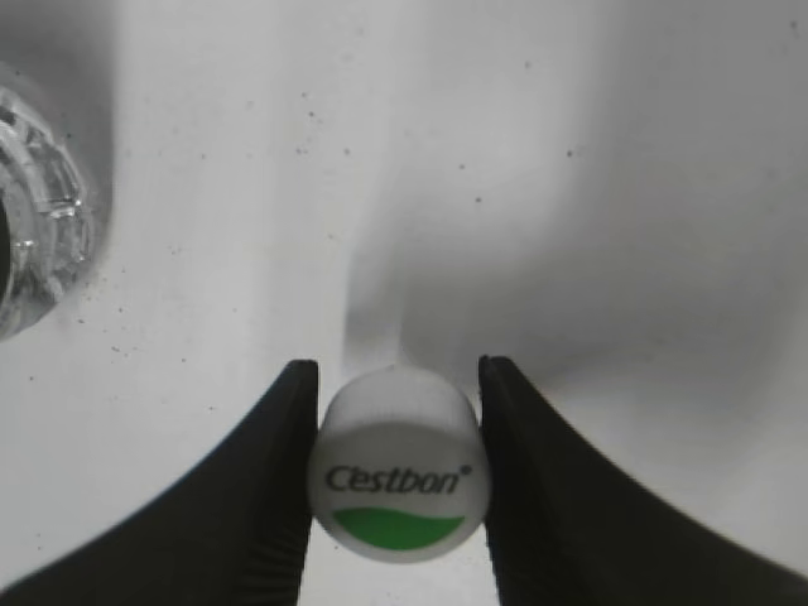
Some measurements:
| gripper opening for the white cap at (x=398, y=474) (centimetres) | 2.9 |
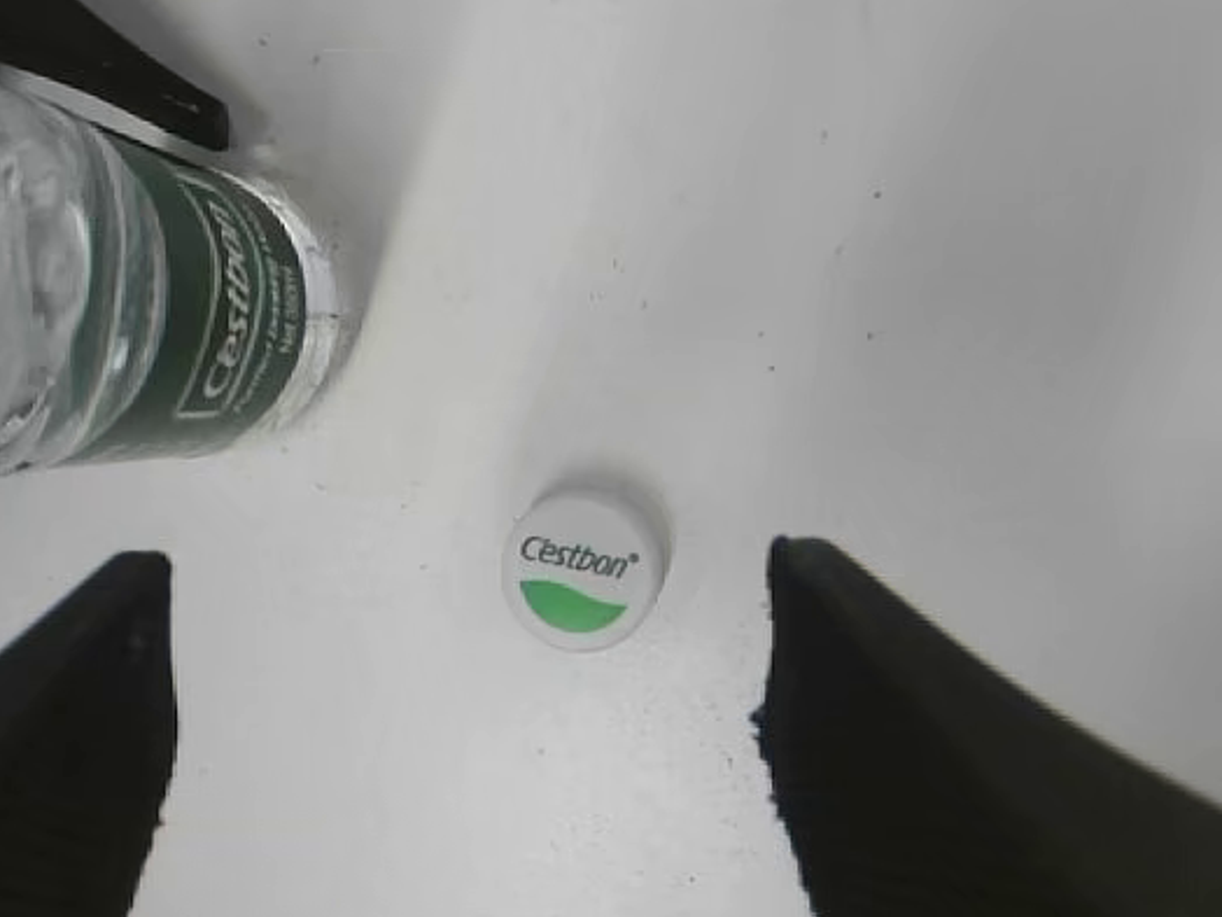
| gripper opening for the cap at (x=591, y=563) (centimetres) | 3.1 |
